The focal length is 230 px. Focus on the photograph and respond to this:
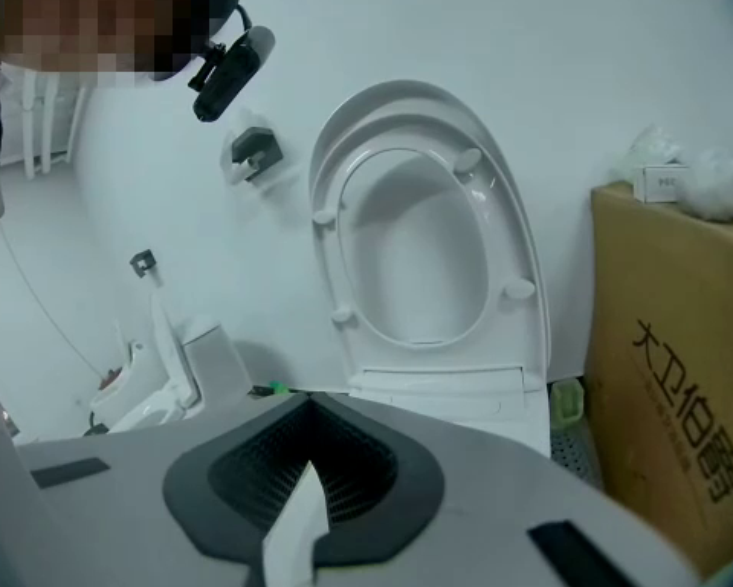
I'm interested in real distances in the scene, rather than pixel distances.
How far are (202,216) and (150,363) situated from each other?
3.754 feet

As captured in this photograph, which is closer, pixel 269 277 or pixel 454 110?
pixel 454 110

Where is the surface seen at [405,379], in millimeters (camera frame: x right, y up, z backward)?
(78, -167, -447)

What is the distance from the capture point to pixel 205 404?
2.098 ft

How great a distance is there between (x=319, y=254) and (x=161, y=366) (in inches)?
62.60

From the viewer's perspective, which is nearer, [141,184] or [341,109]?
[341,109]

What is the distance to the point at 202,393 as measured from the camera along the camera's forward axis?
0.639 meters

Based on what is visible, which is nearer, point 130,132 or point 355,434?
point 355,434

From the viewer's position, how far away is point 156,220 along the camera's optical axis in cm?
85.7

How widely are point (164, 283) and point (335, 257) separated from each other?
51.90 inches

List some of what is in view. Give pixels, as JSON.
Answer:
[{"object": "thin white slip", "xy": [287, 538]}]

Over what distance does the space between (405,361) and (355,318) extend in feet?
0.413

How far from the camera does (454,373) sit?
0.411 metres

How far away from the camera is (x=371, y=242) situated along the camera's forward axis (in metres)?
0.440

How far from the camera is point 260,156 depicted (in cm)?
53.7

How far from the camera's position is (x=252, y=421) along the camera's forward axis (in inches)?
3.03

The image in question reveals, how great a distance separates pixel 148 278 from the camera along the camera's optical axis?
1.120 metres

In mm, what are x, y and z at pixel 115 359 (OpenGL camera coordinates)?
(-2178, -656, -1292)
